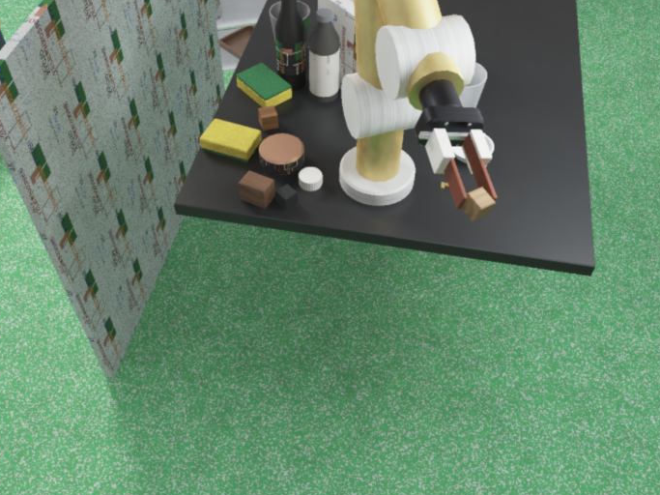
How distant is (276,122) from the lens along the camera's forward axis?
1395 mm

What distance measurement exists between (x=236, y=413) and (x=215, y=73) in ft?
3.740

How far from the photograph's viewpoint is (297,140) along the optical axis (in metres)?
1.331

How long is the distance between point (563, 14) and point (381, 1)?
857 mm

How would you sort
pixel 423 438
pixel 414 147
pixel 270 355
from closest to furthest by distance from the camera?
pixel 414 147 < pixel 423 438 < pixel 270 355

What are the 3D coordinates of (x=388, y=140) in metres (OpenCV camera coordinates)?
(0.100, -0.181, 1.188)

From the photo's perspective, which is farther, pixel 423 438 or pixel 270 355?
pixel 270 355

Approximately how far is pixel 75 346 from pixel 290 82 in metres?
0.977

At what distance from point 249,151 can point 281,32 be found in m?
0.252

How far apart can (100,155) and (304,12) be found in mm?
557

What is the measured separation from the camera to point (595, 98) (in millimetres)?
2624

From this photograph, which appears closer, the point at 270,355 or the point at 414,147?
the point at 414,147

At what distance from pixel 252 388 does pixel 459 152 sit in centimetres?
86.1

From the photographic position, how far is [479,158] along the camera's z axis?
91.8cm

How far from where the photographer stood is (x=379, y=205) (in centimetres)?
126.8

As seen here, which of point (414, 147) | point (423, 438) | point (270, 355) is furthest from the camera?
point (270, 355)

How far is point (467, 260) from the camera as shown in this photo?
2121 mm

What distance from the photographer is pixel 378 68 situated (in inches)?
41.85

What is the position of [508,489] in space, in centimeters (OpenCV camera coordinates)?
(42.5, 57.6, 167.7)

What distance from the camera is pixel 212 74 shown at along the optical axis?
2286 mm

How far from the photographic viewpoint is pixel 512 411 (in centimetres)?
180.7

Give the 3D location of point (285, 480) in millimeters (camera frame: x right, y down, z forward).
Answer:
(-107, 557, 1686)
